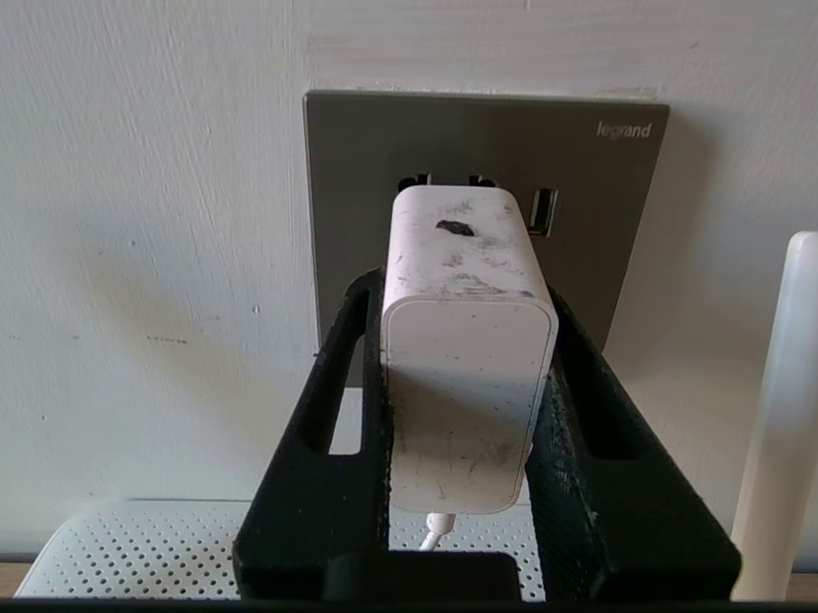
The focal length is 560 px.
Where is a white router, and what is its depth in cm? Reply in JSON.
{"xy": [131, 546], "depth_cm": 19.8}
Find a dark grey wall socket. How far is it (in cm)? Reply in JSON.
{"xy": [590, 197], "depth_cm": 14.5}
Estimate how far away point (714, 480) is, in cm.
21.4
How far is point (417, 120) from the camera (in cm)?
13.5
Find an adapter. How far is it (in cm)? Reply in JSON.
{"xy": [468, 366], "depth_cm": 9.7}
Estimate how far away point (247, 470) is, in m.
0.21
